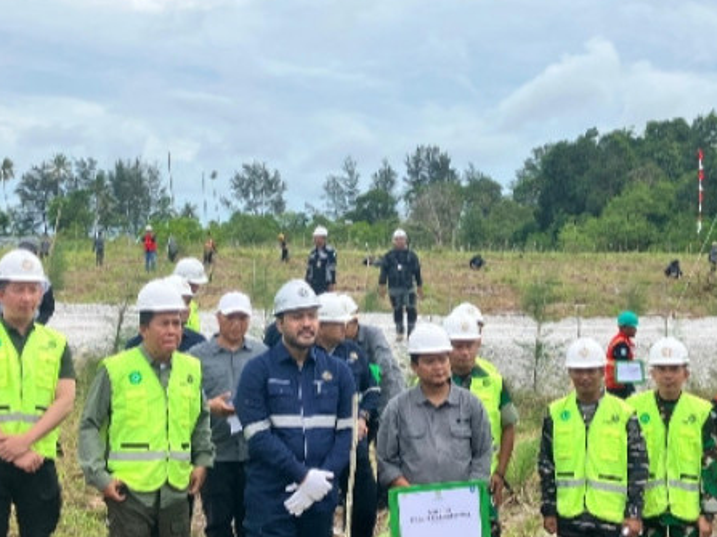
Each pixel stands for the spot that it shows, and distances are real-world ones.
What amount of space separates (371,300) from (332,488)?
13925 millimetres

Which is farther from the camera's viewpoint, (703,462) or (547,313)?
(547,313)

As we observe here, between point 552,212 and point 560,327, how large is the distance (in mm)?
32120

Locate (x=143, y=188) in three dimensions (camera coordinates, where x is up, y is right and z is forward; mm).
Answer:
(5415, -14534, 67332)

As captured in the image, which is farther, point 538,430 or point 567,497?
point 538,430

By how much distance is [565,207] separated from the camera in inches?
1883

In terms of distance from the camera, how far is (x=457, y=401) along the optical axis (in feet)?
14.6

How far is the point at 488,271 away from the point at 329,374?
20940 millimetres

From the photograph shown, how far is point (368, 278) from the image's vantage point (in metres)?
22.8

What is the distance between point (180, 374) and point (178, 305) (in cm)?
32

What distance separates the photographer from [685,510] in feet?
15.6

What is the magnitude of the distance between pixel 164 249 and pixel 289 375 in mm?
28557

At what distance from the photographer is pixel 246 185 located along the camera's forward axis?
77.1 meters

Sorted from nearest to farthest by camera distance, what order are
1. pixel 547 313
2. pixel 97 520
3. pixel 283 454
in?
1. pixel 283 454
2. pixel 97 520
3. pixel 547 313

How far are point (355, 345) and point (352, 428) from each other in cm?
119

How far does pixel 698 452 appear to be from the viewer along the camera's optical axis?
4786mm

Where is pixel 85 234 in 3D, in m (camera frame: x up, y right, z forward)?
(1.45, -11.84, 43.28)

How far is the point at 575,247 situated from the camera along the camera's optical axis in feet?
114

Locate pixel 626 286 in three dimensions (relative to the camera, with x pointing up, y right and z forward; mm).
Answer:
(-401, 6121, 21999)

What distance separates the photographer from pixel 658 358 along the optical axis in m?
4.99

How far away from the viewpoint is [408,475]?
445 cm

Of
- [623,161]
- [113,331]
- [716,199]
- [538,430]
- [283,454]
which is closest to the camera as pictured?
[283,454]

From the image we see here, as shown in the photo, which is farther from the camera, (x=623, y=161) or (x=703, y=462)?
(x=623, y=161)
